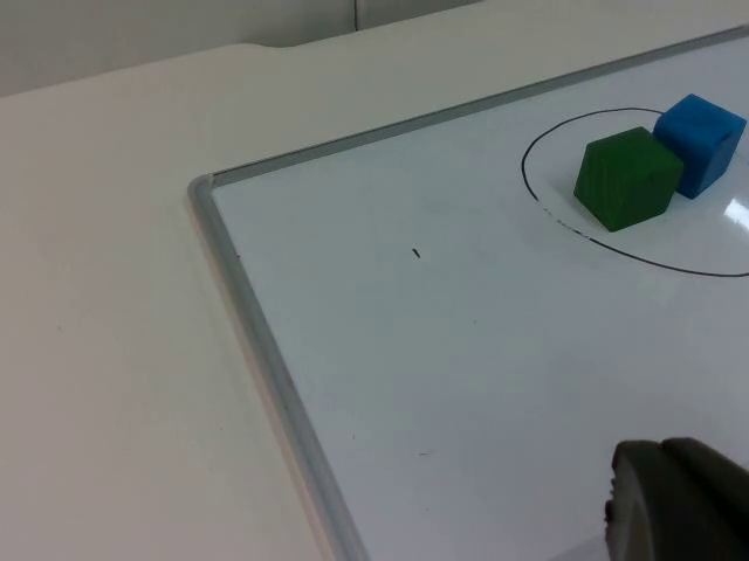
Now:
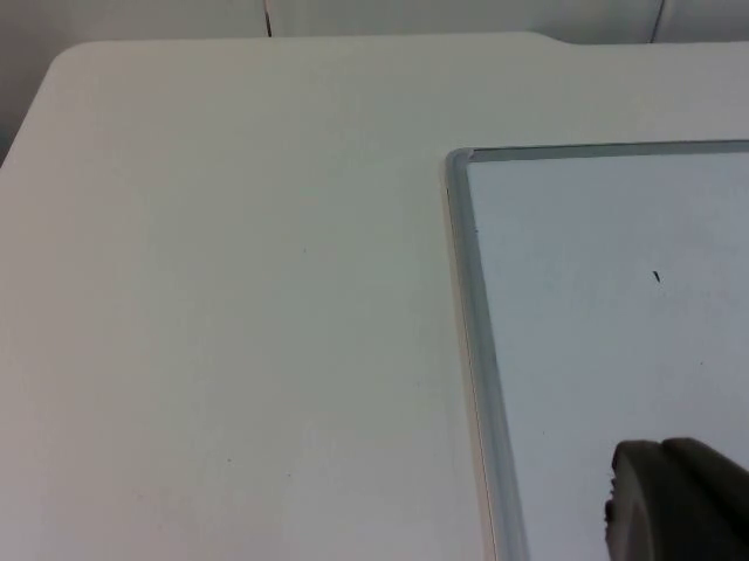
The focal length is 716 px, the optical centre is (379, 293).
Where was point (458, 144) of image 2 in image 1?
[195, 174]
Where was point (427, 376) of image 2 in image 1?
[227, 420]
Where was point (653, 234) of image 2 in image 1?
[403, 213]
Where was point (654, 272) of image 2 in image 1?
[414, 250]
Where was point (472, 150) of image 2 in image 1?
[211, 175]
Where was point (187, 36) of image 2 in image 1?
out of view
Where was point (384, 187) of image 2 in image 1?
[129, 236]
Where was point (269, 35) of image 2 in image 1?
out of view
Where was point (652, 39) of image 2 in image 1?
[356, 26]
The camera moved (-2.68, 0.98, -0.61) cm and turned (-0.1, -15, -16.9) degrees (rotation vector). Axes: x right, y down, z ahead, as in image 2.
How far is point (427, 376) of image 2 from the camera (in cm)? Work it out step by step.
In image 1: (227, 420)
Lens distortion: small
Without the rotation = (227, 420) rotated by (0.1, 15, 16.9) degrees = (385, 394)
Parallax in x = 385 - 427 = -42 px
Pixels from centre = 385 - 379 = 6 px
Depth = (focal length * move right - pixels from centre * move ahead) / parallax = (716 * (-2.68) - 6 * (-0.61)) / (-42) = (-1918.88 - (-3.66)) / (-42) = -1915.22 / (-42) = 45.6 cm
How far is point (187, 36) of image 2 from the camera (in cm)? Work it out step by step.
In image 1: out of view, so can't triangulate
Depth by eye ~ 73.9 cm
